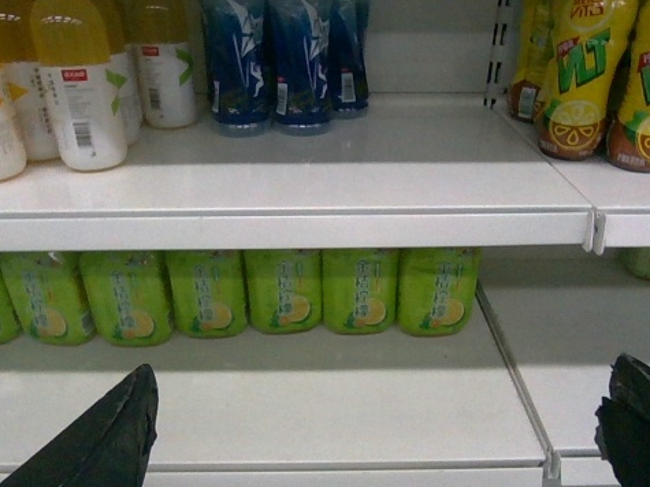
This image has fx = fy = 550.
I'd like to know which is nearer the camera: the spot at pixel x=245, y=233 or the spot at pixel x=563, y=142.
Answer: spot at pixel x=245, y=233
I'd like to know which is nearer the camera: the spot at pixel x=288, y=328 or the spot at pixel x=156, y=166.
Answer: spot at pixel x=156, y=166
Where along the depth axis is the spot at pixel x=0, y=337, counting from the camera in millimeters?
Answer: 729
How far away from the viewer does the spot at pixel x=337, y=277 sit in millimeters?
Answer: 703
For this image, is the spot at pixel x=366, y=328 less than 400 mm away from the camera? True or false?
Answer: False.
